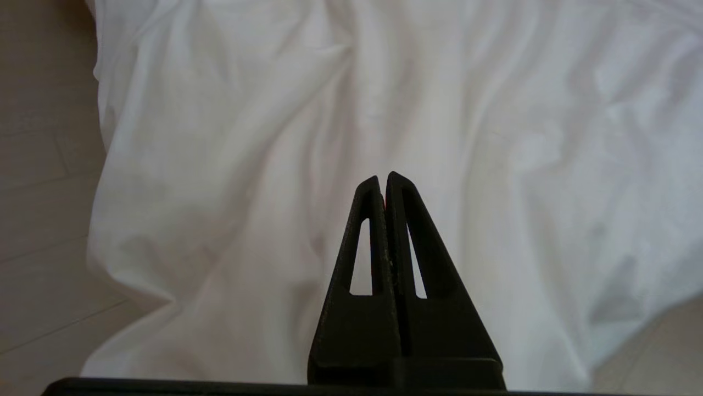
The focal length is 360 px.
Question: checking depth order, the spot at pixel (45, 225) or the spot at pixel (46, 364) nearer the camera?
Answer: That would be the spot at pixel (46, 364).

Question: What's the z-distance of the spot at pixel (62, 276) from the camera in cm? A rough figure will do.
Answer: 76cm.

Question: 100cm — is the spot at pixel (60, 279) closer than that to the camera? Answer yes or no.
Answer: yes

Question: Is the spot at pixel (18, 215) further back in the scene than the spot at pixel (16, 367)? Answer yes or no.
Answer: yes

